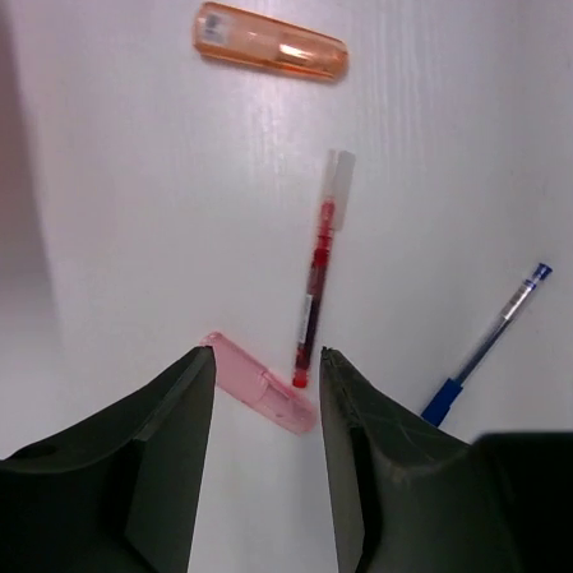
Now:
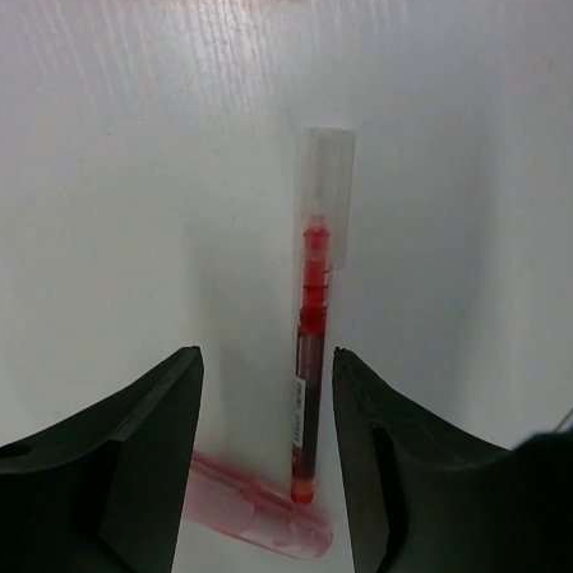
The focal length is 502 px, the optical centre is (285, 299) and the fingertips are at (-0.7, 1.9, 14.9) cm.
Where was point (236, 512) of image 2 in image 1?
[254, 385]
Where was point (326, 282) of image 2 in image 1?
[330, 235]
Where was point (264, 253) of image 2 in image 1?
[294, 231]
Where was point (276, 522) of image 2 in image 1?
[279, 398]
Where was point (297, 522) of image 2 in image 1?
[294, 401]
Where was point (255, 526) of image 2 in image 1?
[264, 399]
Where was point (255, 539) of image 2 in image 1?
[264, 410]
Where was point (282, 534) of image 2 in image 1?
[283, 407]
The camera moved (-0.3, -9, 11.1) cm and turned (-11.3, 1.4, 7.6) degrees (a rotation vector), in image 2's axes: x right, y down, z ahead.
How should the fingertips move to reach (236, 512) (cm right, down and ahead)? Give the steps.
Match in image 1: (254, 385)
Lens distortion: small
With the camera's turn undone = (254, 385) rotated by (11.3, -1.4, -7.6) degrees = (247, 290)
Shift in y = 290 - 512 = -222 px
Pixels from centre = 290 - 299 = -9 px
Depth = (focal length * move down - pixels from centre * move ahead) / shift = (502 * (-9) - (-9) * 11.1) / (-222) = (-4518 - (-99.9)) / (-222) = -4418.1 / (-222) = 19.9 cm
Right of the camera = (x - centre x) * depth / focal length = (236 - 285) * 19.9 / 502 = -1.9 cm
Down from the camera = (y - centre y) * depth / focal length = (512 - 299) * 19.9 / 502 = 8.4 cm
From the fingertips = (right, down, depth) - fingertips = (-1.9, 8.4, 19.9) - (-0.7, 1.9, 14.9) = (-1.2, 6.5, 5.0) cm
Between the fingers? no
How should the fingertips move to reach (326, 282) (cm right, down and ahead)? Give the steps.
Match in image 1: (330, 235)
Lens distortion: small
With the camera's turn undone = (330, 235) rotated by (11.3, -1.4, -7.6) degrees = (303, 126)
Shift in y = 126 - 282 = -156 px
Pixels from centre = 126 - 299 = -173 px
Depth = (focal length * move down - pixels from centre * move ahead) / shift = (502 * (-9) - (-173) * 11.1) / (-156) = (-4518 - (-1920.3)) / (-156) = -2597.7 / (-156) = 16.7 cm
Right of the camera = (x - centre x) * depth / focal length = (326 - 285) * 16.7 / 502 = 1.4 cm
Down from the camera = (y - centre y) * depth / focal length = (282 - 299) * 16.7 / 502 = -0.6 cm
From the fingertips = (right, down, depth) - fingertips = (1.4, -0.6, 16.7) - (-0.7, 1.9, 14.9) = (2.1, -2.5, 1.8) cm
Between the fingers? no
